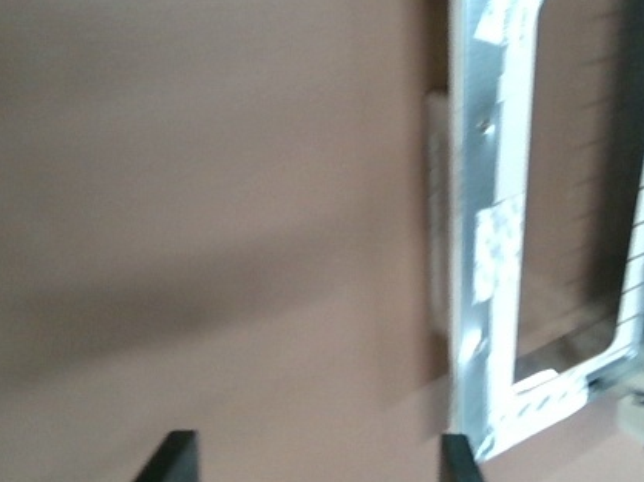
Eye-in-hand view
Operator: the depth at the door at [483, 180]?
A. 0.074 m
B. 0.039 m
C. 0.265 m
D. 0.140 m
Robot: C.
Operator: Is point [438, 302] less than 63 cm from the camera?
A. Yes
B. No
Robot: A.
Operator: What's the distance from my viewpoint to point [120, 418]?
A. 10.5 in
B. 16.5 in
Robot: A.
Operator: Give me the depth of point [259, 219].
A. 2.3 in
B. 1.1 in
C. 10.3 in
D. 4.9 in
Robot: C.
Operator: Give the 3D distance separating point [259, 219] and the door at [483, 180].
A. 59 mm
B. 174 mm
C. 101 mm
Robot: C.
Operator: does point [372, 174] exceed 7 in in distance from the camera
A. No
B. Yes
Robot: B.
